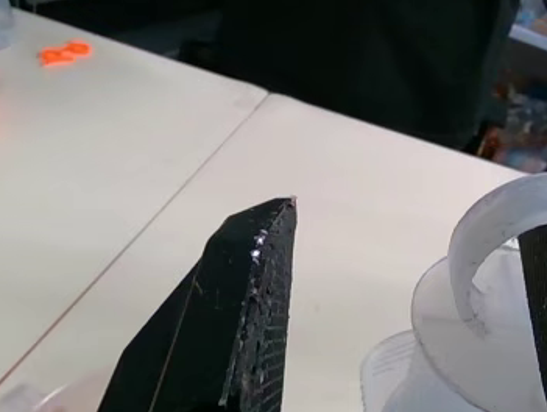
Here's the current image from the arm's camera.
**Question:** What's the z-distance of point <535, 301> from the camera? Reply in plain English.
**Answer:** Point <535, 301> sits about 9.0 cm away.

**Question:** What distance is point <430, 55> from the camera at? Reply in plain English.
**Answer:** Depth: 77.8 cm.

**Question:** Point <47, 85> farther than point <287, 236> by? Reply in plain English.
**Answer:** Close to 55.3 cm.

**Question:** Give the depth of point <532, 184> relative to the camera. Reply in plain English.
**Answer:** 9.8 cm from the camera.

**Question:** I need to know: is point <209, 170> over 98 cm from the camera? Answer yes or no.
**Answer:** No.

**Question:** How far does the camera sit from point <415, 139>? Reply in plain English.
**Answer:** The camera is 77.0 cm from point <415, 139>.

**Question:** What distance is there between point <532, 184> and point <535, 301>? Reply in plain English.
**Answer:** 2.0 cm

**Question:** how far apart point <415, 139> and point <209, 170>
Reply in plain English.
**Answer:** That's roughly 31.0 cm.

